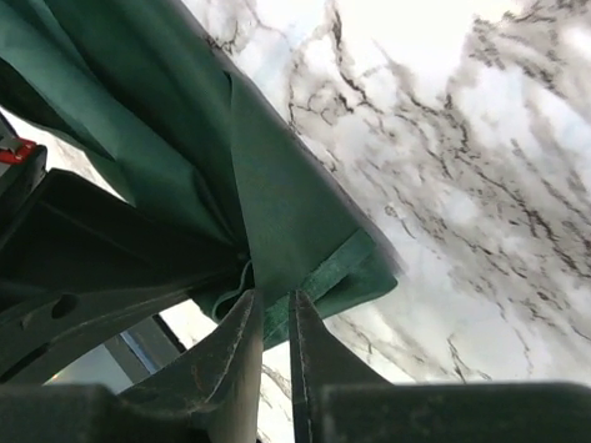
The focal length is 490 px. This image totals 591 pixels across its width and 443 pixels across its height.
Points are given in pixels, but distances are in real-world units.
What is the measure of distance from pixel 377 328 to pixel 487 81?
0.342 feet

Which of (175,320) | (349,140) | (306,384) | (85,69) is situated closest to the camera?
(306,384)

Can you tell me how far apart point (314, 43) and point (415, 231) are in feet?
0.217

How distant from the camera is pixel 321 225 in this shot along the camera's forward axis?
0.171 m

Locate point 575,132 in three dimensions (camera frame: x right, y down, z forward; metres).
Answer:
(0.065, -0.021, 0.114)

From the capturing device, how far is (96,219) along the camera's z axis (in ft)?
0.618

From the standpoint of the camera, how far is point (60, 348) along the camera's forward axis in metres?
0.158

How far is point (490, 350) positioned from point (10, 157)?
17.5 cm

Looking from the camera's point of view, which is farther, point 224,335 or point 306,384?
point 224,335

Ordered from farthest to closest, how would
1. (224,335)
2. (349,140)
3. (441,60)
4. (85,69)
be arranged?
(85,69), (349,140), (441,60), (224,335)

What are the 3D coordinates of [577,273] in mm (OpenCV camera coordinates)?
(75, 14, 129)

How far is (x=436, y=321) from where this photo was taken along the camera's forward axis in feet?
0.555

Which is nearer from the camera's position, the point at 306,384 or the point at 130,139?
the point at 306,384

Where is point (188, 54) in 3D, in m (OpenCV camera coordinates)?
(-0.038, -0.059, 0.175)

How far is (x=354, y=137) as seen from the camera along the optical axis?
15.5 centimetres

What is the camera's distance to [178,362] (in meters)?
0.090

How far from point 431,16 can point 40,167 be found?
0.480 feet

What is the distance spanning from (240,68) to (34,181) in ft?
0.281

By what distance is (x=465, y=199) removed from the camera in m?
0.140

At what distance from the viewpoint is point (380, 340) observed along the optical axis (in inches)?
7.59

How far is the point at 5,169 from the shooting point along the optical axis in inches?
6.42

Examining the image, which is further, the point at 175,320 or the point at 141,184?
the point at 175,320

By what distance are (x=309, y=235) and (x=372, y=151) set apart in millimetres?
38
